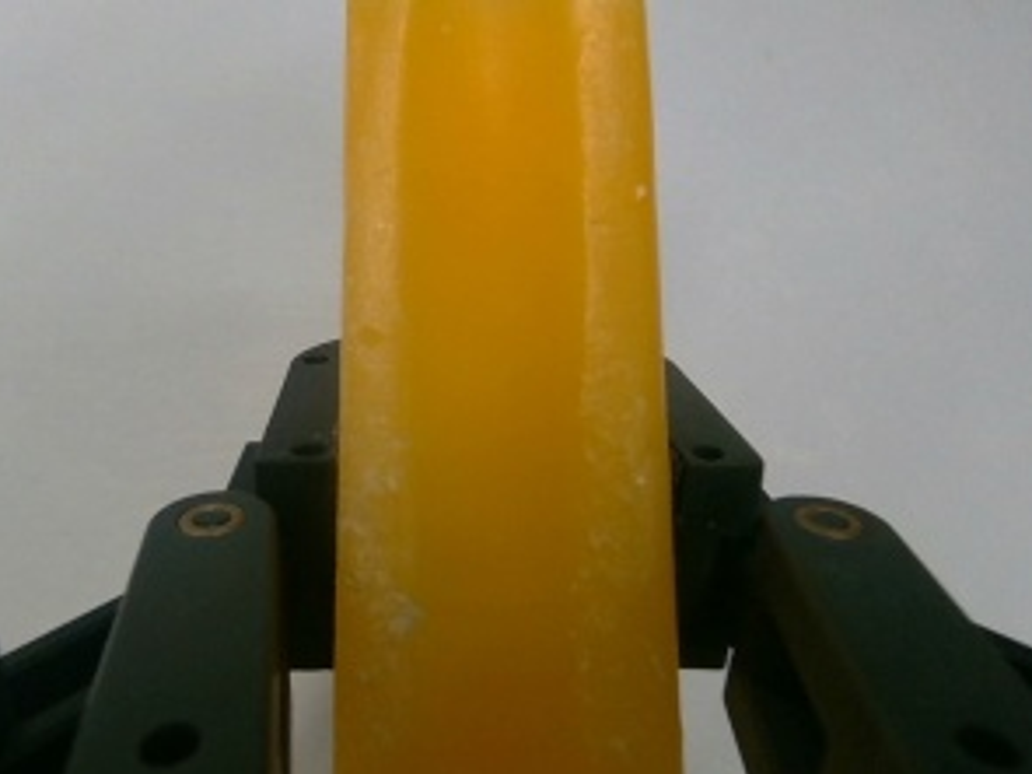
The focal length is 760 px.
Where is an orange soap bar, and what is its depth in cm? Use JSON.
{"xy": [505, 656], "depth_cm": 7.1}
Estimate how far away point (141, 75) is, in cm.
17.5
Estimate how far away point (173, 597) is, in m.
0.065
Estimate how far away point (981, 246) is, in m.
0.187
